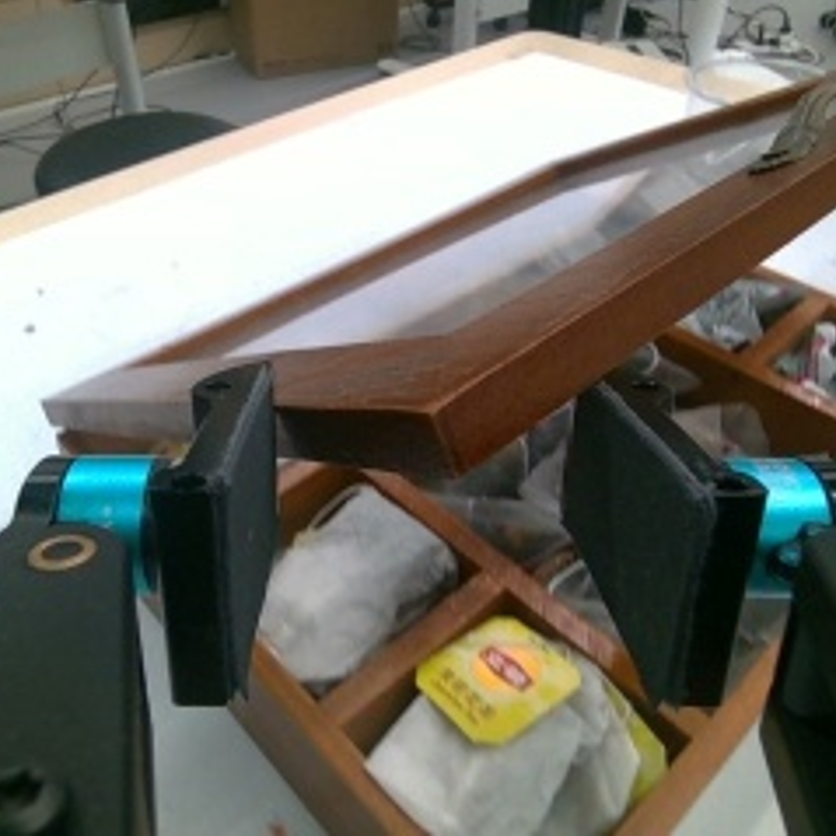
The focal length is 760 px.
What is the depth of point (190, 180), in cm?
49.2
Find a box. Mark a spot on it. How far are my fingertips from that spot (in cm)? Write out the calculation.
Where the fingertips would meet: pixel (421, 466), depth ≈ 11.4 cm
Box: pixel (299, 33), depth ≈ 248.1 cm
Forward = object depth − fingertip depth = 248.1 − 11.4 = 236.7 cm
Right of the fingertips ≈ -20.1 cm
Down from the fingertips ≈ -126.4 cm
Distance = √(forward² + right² + down²) = √(236.7² + (-20.1)² + (-126.4)²) = 269.1 cm
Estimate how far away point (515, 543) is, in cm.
21.1
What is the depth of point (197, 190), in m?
0.481
